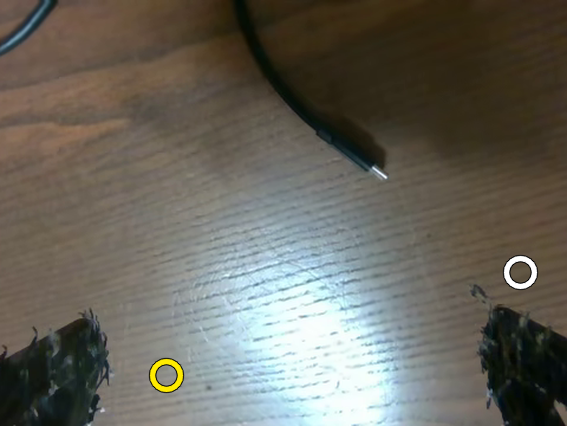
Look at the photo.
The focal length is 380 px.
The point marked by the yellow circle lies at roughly 190mm from the camera.
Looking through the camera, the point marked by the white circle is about 161mm away.
